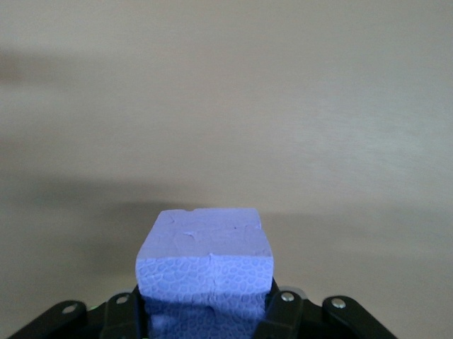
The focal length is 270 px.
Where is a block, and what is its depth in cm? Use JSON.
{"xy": [205, 264], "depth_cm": 10.9}
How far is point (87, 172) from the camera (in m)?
0.27
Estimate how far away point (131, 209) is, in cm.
27.1
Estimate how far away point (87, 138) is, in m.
0.27
